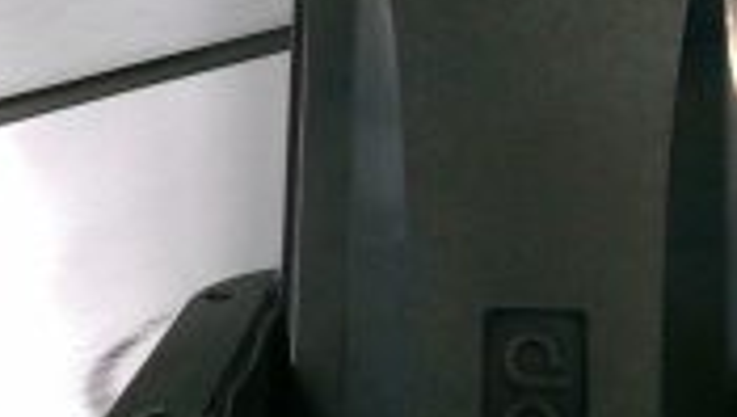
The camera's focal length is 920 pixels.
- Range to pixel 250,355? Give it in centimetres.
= 7.7
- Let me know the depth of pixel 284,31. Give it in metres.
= 0.125
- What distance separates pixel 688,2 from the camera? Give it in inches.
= 3.2
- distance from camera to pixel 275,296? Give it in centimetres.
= 8.8
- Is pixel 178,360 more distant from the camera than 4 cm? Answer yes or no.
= Yes
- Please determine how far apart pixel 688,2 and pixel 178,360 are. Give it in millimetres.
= 54
